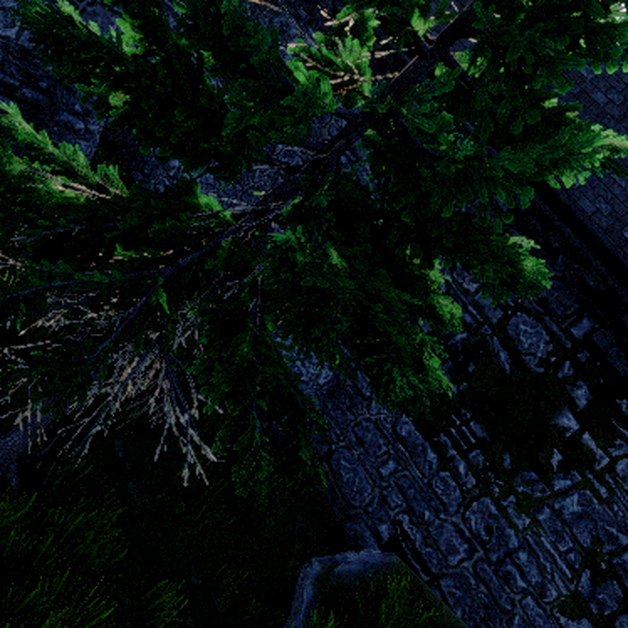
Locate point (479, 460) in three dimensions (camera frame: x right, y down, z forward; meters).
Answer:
(3.41, 3.01, 10.86)

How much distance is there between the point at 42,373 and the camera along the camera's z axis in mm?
3649

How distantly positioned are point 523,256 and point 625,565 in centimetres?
807

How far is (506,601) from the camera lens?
10.4 meters

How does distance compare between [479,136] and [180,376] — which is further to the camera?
[180,376]

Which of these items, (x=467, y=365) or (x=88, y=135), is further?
(x=88, y=135)

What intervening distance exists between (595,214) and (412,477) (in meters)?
6.48

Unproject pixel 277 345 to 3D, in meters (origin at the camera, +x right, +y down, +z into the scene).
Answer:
(-0.30, 0.27, 4.74)

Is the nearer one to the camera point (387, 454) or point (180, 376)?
point (180, 376)

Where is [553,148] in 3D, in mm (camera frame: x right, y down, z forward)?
(1437, -989, 3135)

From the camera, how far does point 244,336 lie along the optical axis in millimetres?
4385

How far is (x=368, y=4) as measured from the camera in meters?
3.95

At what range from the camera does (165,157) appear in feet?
14.3

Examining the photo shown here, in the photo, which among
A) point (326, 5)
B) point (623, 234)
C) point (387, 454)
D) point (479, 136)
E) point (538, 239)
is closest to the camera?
point (479, 136)

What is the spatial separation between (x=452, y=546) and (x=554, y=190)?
7.43 m

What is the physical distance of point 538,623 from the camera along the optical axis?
10.0 meters

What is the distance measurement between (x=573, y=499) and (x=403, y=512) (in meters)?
3.44

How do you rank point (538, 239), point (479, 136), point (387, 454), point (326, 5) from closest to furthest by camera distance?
point (479, 136), point (538, 239), point (387, 454), point (326, 5)

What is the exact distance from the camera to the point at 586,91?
10102mm

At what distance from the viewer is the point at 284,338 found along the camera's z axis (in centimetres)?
585

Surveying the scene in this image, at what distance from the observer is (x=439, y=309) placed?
5.52m

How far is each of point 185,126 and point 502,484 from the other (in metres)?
9.54

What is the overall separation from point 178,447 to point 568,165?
8.11 metres
